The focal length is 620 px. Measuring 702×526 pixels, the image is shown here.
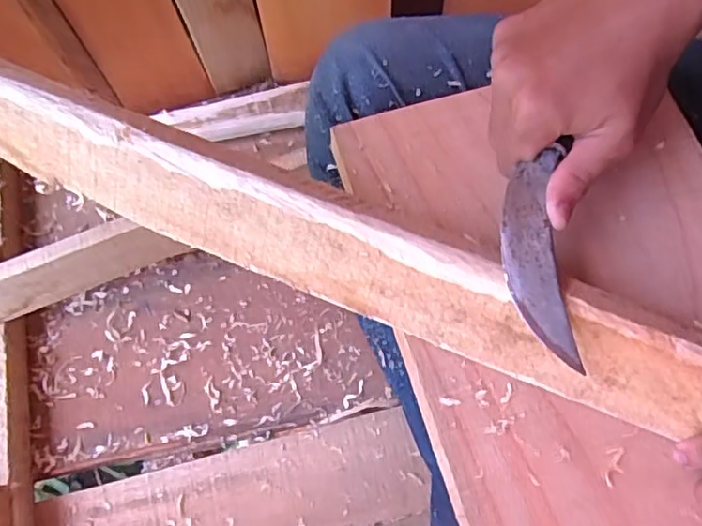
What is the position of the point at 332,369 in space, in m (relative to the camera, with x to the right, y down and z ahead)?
(-0.015, 0.092, 0.539)

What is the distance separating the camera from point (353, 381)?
53.5cm

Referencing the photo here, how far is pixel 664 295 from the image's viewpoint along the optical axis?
32.2 cm

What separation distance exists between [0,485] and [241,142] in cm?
35.0

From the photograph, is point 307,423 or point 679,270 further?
point 307,423

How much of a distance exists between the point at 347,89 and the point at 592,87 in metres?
0.16

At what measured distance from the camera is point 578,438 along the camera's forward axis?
29.3 cm

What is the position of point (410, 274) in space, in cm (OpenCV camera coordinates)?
(2.8, 0.5, 28.9)

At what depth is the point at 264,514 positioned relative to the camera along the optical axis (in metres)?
0.50

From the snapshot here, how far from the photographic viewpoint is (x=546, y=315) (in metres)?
0.27

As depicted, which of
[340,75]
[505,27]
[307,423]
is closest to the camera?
[505,27]

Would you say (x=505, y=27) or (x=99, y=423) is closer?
(x=505, y=27)

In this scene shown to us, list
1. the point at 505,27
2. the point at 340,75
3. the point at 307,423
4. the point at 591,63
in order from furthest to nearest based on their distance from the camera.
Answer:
the point at 307,423 → the point at 340,75 → the point at 505,27 → the point at 591,63

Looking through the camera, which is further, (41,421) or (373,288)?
(41,421)

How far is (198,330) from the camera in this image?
55.6 centimetres

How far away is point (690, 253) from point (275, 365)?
34.2 centimetres

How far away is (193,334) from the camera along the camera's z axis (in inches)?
21.81

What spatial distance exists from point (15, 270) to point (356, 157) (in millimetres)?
293

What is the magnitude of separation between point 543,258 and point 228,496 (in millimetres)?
349

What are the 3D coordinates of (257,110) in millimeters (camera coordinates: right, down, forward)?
(-87, -144, 585)

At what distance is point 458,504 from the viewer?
0.29m

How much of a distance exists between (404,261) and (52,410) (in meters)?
0.40

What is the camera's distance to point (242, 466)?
0.51 m
